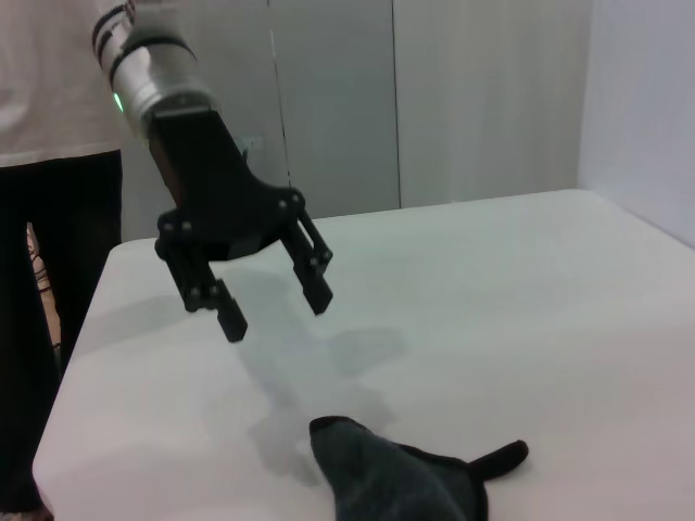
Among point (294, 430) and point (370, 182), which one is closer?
point (294, 430)

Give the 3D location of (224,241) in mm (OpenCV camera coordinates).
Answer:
(-73, -12, 368)

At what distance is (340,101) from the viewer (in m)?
1.99

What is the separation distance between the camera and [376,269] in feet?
2.14

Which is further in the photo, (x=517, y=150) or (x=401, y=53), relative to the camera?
(x=401, y=53)

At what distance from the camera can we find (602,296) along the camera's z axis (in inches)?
22.95

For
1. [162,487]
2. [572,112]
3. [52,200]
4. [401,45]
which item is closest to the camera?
[162,487]

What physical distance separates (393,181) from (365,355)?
164.2cm

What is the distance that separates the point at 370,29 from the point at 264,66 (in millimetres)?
326

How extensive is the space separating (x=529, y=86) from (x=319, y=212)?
1038 mm

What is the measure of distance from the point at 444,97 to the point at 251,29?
62.3cm

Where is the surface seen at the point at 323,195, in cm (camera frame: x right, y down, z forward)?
(-10.2, -21.5, 210.7)

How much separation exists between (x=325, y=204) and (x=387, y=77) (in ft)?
1.44

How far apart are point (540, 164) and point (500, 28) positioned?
0.29m

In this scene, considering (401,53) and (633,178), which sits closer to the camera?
(633,178)

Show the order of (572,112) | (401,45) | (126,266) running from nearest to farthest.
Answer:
(126,266) < (572,112) < (401,45)

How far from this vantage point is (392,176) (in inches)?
83.15

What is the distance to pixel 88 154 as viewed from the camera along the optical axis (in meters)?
1.18

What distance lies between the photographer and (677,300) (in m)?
0.57

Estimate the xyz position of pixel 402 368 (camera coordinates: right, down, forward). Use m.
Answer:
(0.036, 0.080, 0.498)

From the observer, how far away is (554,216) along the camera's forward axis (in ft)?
2.47

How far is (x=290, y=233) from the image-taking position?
1.303 feet

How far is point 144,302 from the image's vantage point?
0.62m
